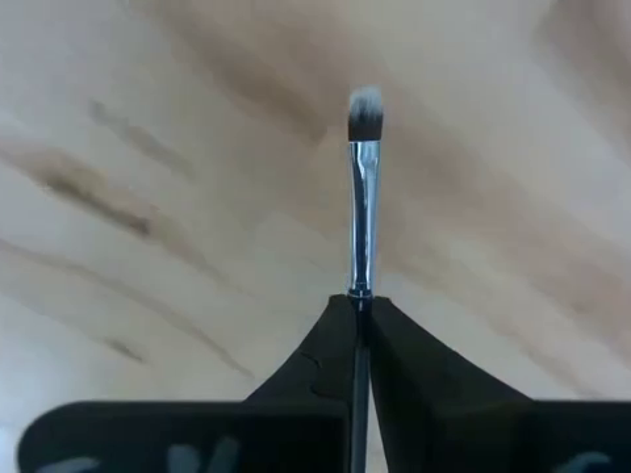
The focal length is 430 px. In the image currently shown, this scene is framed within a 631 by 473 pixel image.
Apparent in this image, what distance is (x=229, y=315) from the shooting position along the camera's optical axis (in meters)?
0.122

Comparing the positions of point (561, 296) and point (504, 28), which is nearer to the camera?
point (504, 28)

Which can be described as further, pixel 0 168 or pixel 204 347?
pixel 204 347

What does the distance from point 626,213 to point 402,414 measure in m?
0.100

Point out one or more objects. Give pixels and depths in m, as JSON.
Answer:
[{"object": "thin makeup brush", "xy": [359, 225], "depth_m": 0.115}]

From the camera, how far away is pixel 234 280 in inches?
4.66

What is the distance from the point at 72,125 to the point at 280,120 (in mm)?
49

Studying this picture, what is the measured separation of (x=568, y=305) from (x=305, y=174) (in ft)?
0.307

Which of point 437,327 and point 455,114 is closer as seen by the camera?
point 455,114

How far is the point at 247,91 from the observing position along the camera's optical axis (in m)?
0.101

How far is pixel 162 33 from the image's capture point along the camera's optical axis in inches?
3.75

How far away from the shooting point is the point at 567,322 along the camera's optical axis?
0.444 feet

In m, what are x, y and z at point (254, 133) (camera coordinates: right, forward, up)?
(-0.015, 0.105, 0.025)

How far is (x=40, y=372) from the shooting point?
123 mm

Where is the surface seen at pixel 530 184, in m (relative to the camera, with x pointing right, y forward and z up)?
(0.059, 0.117, 0.014)

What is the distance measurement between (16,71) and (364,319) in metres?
0.095

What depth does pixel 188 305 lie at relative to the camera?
0.120 metres

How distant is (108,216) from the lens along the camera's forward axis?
10.9 cm
